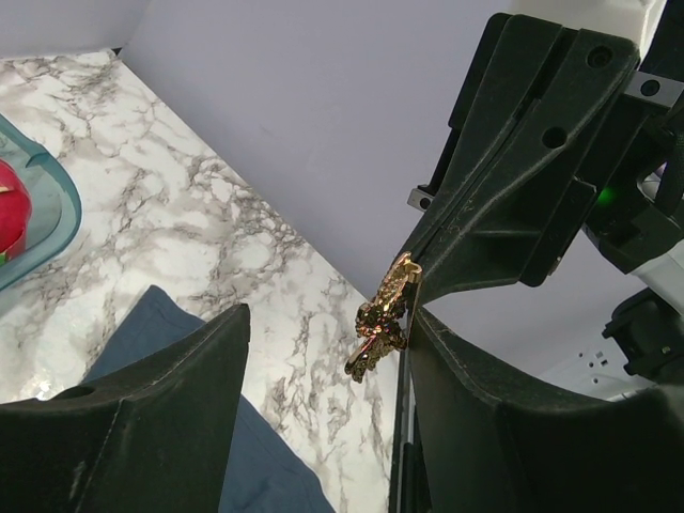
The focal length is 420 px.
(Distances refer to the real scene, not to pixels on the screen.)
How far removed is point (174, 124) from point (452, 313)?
631mm

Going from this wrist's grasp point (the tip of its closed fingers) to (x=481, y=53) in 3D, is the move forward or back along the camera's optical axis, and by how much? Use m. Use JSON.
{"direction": "forward", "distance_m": 0.033}

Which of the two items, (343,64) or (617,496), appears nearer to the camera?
(617,496)

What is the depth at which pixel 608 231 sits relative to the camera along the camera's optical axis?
262 mm

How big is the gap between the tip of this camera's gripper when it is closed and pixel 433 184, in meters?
0.105

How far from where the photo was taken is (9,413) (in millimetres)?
43

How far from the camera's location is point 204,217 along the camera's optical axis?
1.963 ft

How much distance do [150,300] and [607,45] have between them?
43.4 cm

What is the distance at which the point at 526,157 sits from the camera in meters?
0.151

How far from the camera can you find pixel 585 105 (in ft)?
0.492

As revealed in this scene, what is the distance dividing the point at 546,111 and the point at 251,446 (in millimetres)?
414

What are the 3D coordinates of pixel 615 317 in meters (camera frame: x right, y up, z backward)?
(0.300, -0.063, -0.460)

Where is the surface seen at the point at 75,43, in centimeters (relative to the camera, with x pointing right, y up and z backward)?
(-38.3, 31.0, -58.7)

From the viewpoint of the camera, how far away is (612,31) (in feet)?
0.536

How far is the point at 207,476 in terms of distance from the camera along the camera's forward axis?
0.337ft

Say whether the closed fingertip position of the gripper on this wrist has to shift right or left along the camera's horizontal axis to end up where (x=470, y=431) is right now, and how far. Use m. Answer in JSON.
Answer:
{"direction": "right", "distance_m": 0.029}

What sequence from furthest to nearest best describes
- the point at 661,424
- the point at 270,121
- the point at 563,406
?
1. the point at 270,121
2. the point at 563,406
3. the point at 661,424

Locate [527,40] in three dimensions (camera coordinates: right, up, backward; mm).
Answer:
(71, 86, -161)

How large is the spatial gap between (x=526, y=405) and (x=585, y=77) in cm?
13.9

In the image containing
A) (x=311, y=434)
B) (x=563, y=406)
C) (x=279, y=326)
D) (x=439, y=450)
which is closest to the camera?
(x=563, y=406)

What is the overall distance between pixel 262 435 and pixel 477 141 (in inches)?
15.89

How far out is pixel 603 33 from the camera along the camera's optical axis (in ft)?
0.492

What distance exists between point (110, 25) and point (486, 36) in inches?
26.26

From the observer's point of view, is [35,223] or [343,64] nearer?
[35,223]

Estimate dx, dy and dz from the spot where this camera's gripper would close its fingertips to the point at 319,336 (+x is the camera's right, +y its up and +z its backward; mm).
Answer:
(-33, -95, -490)

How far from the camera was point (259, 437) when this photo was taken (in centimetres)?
44.9
